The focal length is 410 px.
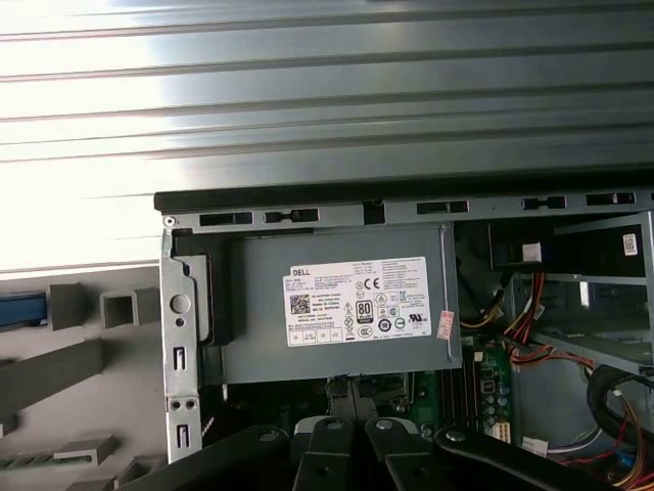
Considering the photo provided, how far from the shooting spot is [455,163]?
14.86 inches

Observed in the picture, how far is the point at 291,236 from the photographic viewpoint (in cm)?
21.6

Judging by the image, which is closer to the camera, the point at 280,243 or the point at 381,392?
the point at 280,243

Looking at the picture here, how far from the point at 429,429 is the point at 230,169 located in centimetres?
29.2

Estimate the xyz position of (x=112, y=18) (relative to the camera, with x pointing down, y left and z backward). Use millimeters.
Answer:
(-216, 200, -373)

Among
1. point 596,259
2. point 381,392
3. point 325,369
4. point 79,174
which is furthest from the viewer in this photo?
point 79,174

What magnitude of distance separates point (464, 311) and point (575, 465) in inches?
6.63

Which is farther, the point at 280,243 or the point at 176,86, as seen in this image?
the point at 176,86

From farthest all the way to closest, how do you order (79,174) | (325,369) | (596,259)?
(79,174) → (596,259) → (325,369)

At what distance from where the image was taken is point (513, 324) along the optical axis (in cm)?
32.3

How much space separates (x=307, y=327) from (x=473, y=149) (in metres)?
0.259

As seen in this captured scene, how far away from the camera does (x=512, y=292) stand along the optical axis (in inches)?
14.33

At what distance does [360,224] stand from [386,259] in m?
0.025

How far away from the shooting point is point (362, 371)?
0.215m

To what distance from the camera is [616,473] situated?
0.359 metres

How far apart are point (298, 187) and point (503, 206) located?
10.7 centimetres

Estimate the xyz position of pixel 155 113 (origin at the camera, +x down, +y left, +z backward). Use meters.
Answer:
(-0.127, 0.158, -0.372)

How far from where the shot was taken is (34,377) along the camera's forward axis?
26.9cm

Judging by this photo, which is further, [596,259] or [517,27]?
[517,27]

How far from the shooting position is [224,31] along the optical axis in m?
0.375

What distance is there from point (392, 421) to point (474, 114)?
338mm

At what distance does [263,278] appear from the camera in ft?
0.703

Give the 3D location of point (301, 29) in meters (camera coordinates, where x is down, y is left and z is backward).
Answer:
(-0.208, 0.023, -0.377)
